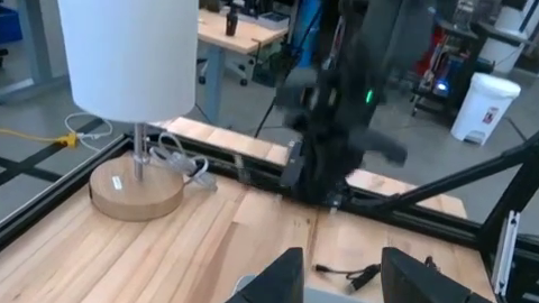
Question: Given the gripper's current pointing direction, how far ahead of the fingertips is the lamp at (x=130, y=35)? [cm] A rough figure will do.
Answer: The lamp at (x=130, y=35): 35 cm.

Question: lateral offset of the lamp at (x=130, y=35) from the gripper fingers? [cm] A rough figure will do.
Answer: Around 22 cm to the left.

